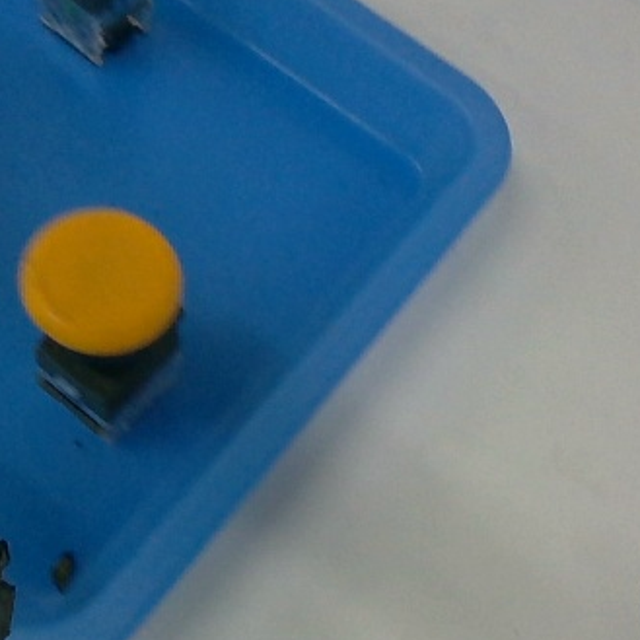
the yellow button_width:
3.8 cm
